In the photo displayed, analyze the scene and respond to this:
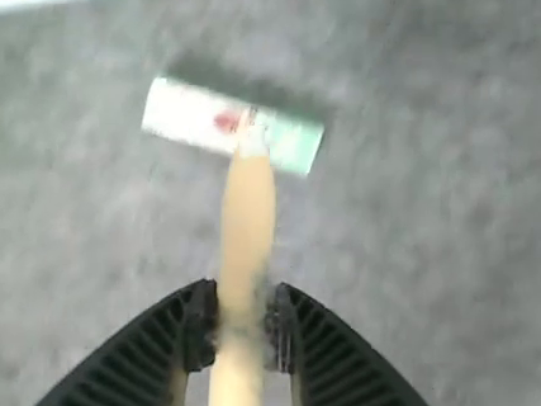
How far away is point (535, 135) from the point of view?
8.13 inches

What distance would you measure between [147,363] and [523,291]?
17.1 centimetres

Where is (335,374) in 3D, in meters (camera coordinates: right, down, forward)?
(0.012, 0.031, 0.102)

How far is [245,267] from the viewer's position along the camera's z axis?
0.13m

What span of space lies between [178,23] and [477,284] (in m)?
0.15

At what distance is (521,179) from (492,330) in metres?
0.06

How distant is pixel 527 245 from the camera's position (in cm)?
21.8

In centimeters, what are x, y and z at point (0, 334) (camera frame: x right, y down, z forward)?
(-11.0, 5.4, 23.6)

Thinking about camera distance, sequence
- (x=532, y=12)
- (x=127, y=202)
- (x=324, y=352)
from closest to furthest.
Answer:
(x=324, y=352)
(x=532, y=12)
(x=127, y=202)

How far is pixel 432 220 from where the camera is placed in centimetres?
21.6

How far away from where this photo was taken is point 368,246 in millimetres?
220

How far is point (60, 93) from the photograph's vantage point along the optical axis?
0.682ft

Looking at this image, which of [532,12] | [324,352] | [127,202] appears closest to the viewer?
[324,352]

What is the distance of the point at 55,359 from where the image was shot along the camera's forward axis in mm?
239

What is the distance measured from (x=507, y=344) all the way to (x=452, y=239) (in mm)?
51

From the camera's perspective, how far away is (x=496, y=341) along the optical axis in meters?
0.23

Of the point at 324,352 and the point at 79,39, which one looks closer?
the point at 324,352

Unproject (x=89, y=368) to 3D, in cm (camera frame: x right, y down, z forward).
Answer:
(-3.1, 2.8, 9.9)

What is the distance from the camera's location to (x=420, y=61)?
201 millimetres

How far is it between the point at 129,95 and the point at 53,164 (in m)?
0.04

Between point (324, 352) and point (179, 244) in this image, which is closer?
point (324, 352)

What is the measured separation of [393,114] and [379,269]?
0.198 feet

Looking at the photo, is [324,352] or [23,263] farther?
[23,263]
